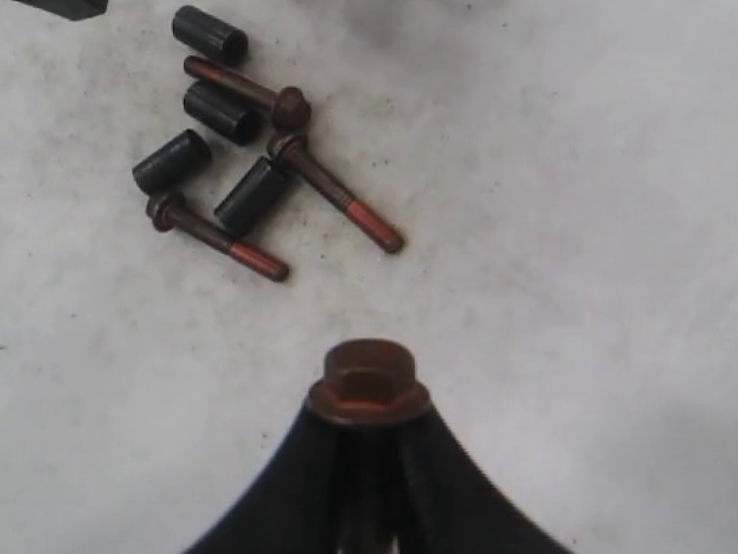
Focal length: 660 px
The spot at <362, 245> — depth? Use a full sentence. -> The camera sees the spot at <362, 245> at a depth of 28.4 centimetres.
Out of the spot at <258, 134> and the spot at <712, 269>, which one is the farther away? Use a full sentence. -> Looking at the spot at <258, 134> and the spot at <712, 269>, the one further back is the spot at <258, 134>.
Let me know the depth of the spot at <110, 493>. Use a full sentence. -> The z-distance from the camera to the spot at <110, 493> is 31.4 centimetres.
